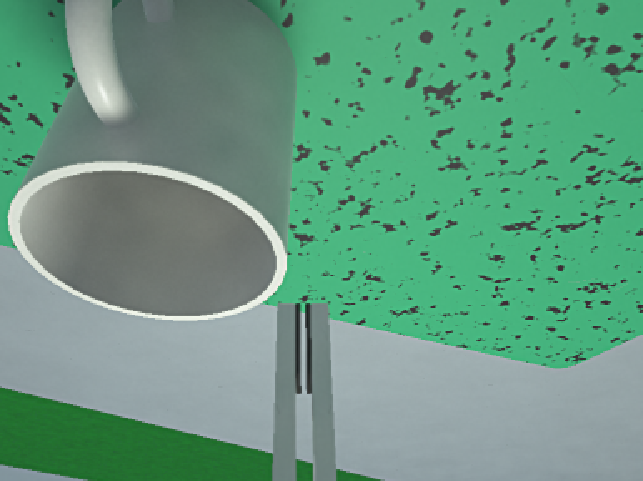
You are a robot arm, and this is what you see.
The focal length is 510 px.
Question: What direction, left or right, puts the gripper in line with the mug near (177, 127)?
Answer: Left

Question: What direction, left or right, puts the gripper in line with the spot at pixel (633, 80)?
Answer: Right

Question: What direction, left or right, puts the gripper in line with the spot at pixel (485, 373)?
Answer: Right

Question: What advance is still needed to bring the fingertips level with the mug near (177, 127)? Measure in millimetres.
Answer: Roughly 46 mm

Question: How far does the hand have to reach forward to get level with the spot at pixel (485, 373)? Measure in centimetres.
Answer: Roughly 12.3 cm

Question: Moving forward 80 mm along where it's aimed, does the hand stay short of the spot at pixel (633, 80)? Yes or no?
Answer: Yes

